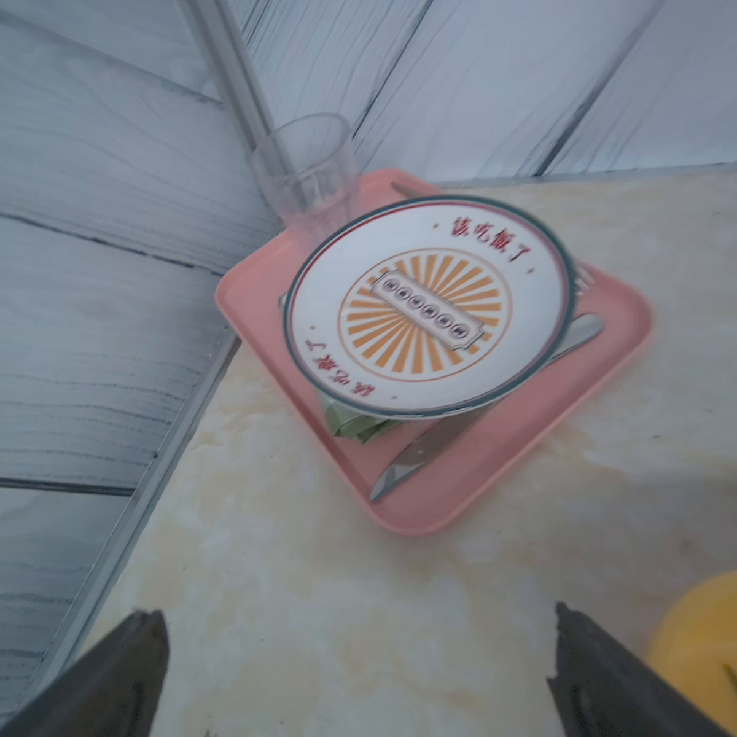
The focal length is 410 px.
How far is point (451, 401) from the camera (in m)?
0.234
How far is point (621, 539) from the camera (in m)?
0.205
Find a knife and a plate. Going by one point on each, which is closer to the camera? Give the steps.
Knife: pixel (428, 447), depth ≈ 25.2 cm
Plate: pixel (428, 306), depth ≈ 28.7 cm
Compare the depths: 25.2 < 28.7
Answer: knife
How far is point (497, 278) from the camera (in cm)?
28.4
